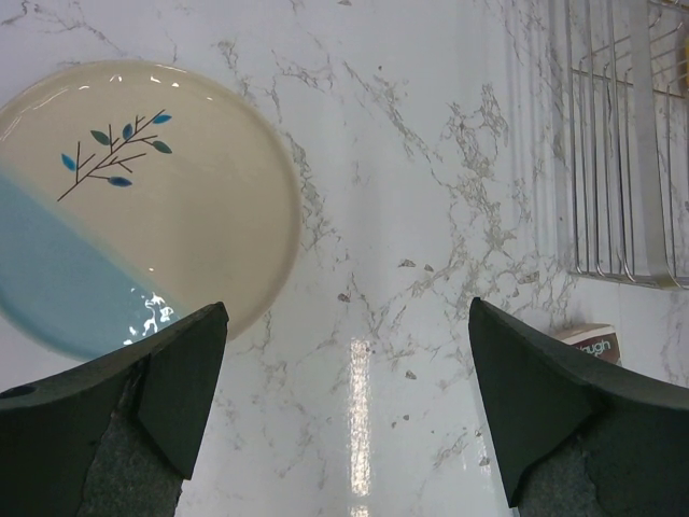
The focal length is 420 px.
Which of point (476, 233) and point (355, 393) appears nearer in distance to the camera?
point (355, 393)

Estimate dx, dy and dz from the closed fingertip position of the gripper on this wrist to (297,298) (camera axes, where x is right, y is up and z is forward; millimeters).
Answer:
(-39, -11, 173)

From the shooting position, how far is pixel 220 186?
0.307m

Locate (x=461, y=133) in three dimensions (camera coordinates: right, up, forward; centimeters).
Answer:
(10.1, 11.5, 38.3)

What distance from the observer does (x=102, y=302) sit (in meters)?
0.274

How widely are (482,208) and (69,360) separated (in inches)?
13.45

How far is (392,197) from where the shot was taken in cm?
35.5

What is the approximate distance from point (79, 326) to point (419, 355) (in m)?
0.248

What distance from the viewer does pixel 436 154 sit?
37.2 centimetres

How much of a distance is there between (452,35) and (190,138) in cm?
25.8

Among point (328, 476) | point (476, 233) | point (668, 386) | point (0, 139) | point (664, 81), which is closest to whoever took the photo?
point (668, 386)

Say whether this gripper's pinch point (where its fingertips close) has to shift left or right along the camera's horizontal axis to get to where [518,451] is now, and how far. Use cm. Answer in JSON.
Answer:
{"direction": "right", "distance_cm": 4.4}

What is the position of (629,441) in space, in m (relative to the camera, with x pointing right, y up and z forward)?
(0.042, -0.028, 0.063)

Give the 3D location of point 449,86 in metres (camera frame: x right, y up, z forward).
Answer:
(0.090, 0.158, 0.383)

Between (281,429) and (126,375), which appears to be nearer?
(126,375)

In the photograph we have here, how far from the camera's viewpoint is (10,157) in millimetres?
264

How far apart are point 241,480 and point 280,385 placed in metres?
0.071

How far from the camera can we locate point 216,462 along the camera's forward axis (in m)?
0.294

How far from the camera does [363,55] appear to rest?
358 mm

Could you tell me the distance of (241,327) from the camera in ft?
0.987

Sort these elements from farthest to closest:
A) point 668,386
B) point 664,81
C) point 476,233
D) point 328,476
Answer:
1. point 664,81
2. point 476,233
3. point 328,476
4. point 668,386

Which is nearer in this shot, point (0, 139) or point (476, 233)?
point (0, 139)

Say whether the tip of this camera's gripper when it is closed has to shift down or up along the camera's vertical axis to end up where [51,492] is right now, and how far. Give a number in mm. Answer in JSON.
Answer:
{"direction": "down", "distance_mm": 18}

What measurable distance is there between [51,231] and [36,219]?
0.011m

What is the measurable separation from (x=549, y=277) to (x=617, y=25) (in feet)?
0.987

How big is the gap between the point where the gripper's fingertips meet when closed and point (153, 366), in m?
0.070

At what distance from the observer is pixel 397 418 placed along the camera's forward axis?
1.114 ft
